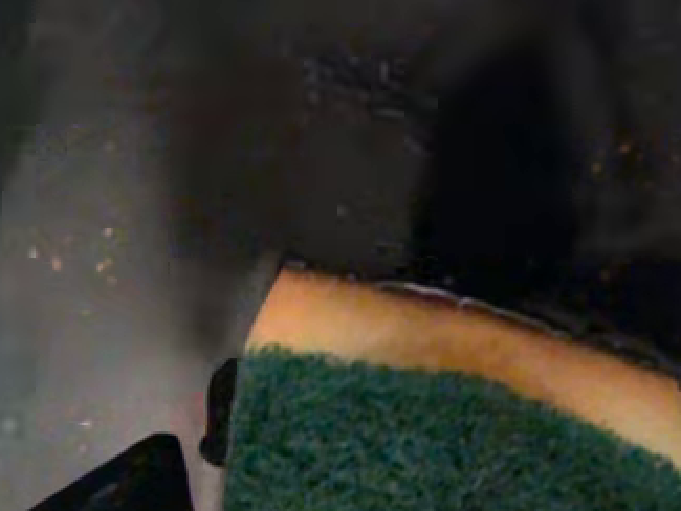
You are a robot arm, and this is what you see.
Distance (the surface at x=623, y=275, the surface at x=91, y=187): 7.9 centimeters.
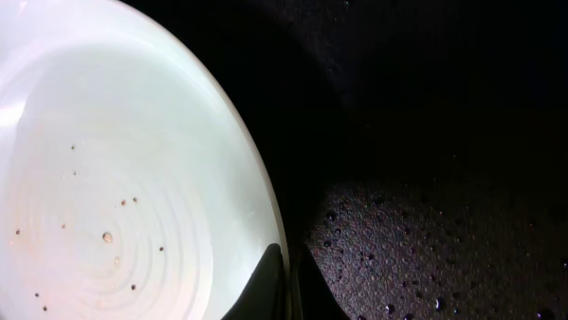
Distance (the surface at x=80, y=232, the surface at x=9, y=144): 4.8 centimeters.
